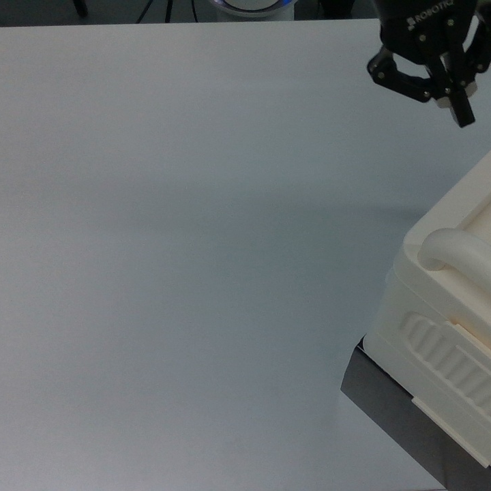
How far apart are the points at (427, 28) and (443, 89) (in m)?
0.058
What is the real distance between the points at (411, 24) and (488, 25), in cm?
6.8
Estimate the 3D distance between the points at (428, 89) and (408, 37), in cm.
5.3
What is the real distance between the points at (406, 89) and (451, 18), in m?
0.069
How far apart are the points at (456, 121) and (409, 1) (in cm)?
13.6
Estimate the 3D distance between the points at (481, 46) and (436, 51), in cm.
3.9
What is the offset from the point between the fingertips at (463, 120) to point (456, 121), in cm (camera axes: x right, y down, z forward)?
-0.8, 0.2, -0.8
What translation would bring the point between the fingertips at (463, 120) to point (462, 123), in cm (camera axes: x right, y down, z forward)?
-0.4, 0.5, -1.0
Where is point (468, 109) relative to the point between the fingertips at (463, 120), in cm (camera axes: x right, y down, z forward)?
0.0, -0.6, -1.8
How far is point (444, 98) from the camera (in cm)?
54.9
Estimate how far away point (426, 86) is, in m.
0.540
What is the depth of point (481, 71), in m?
0.532
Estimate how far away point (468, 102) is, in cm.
55.5
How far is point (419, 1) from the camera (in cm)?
46.5
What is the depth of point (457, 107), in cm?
55.2
